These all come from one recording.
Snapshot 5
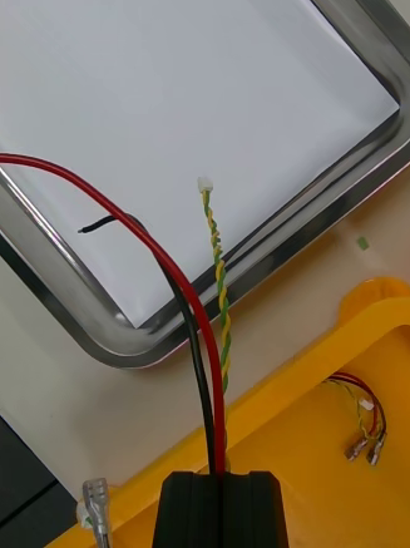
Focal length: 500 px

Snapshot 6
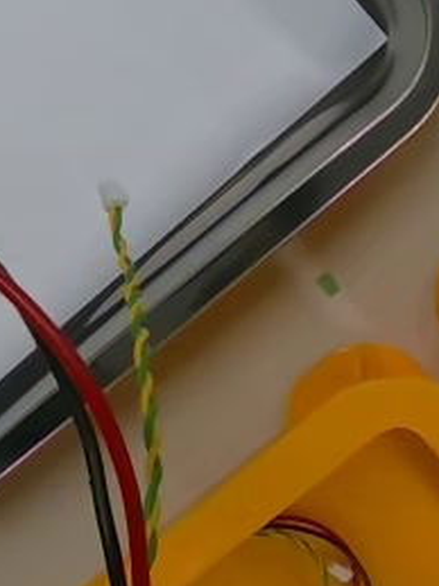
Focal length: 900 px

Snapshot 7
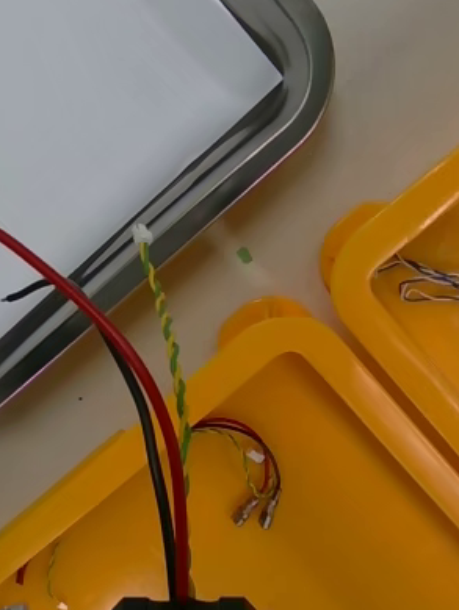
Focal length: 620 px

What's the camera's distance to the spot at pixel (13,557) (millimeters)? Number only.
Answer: 257
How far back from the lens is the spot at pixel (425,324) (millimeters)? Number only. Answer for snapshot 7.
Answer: 308
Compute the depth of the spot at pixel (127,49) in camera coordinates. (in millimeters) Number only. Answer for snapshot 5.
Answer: 290
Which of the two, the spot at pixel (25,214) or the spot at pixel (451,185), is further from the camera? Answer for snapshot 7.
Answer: spot at pixel (25,214)
